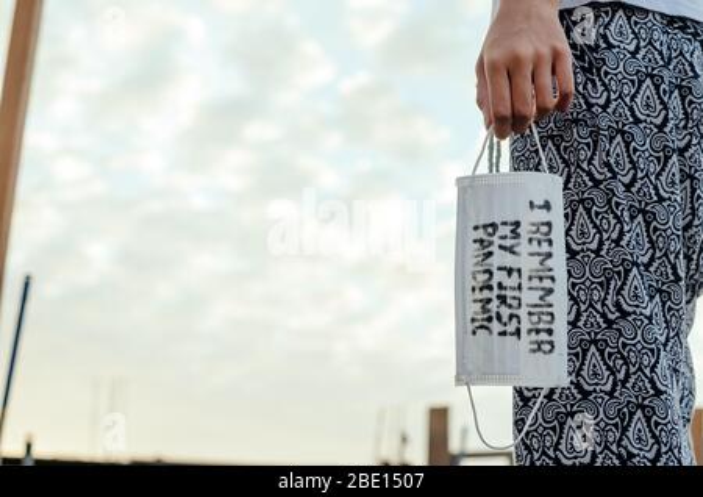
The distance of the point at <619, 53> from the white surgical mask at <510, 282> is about 24.6 cm.
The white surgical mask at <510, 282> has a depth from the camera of 100.7 cm.
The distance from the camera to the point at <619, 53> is 109.2 cm.
